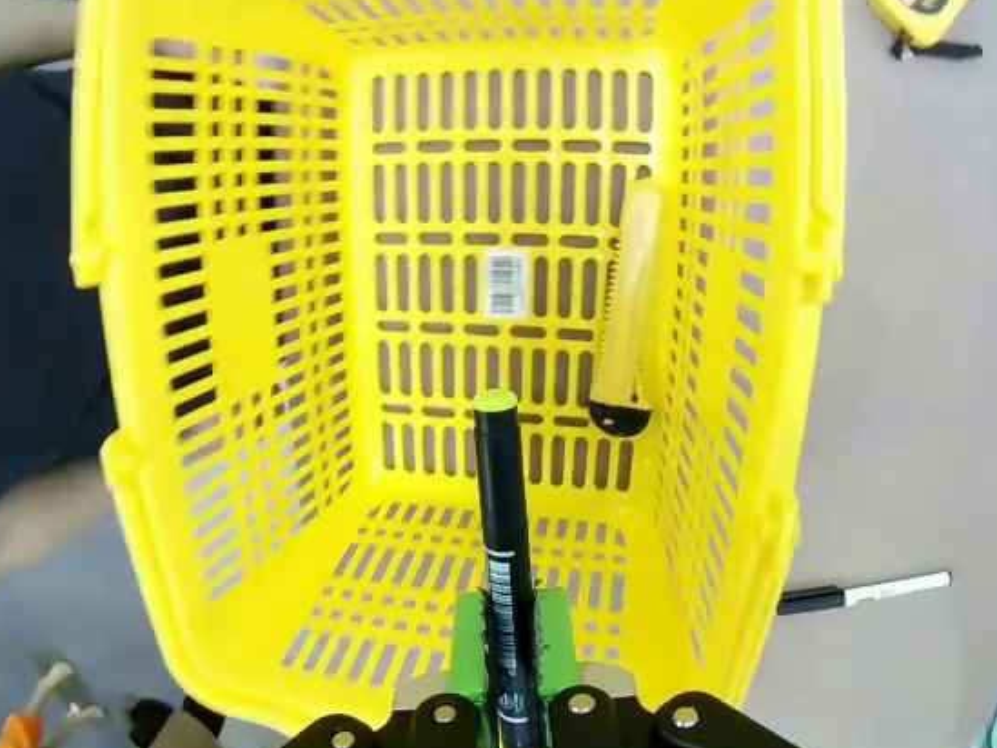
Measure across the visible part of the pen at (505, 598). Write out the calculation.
Physical size ≈ 1.0 cm
Endpoints: (487, 600), (535, 597)
Size in the image = √((535 − 487)² + (600 − 597)²) = 48 px
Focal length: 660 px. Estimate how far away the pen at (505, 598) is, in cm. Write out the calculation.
Distance from the camera = focal length × physical size / size in the image = 660 × 1.0 / 48 = 13.8 cm
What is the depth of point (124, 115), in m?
0.21
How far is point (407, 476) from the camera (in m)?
0.43
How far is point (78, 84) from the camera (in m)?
0.19
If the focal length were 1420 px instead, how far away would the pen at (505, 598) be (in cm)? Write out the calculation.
Distance from the camera = focal length × physical size / size in the image = 1420 × 1.0 / 48 = 29.6 cm
